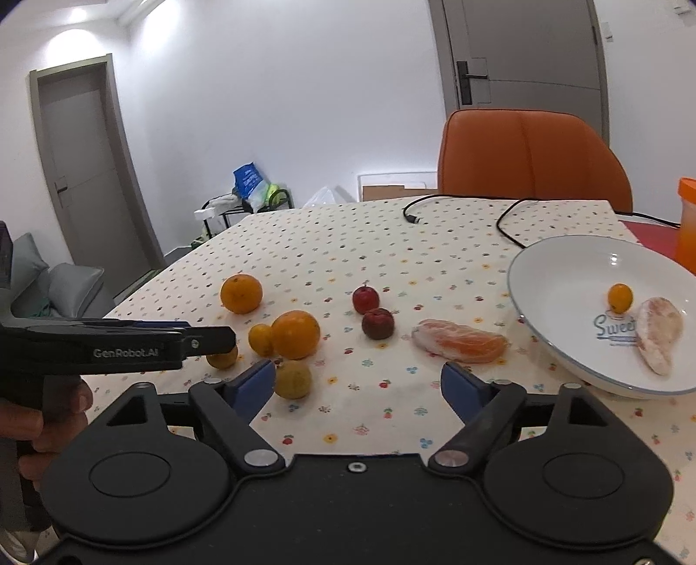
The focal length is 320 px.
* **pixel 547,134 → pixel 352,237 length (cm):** 52.5
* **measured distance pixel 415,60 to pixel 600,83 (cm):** 98.9
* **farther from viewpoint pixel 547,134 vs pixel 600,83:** pixel 600,83
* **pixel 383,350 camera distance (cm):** 24.1
